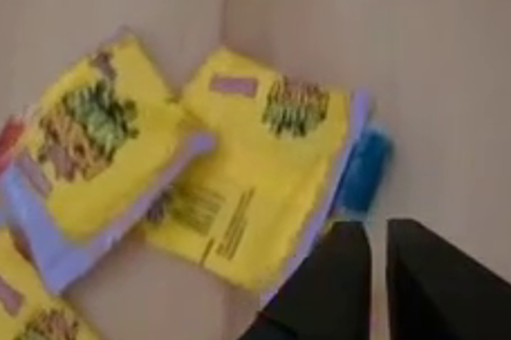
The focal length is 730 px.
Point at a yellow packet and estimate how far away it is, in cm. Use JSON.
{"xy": [238, 215], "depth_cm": 25.2}
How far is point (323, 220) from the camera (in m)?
0.24
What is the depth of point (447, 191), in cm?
25.2
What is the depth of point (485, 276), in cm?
8.4
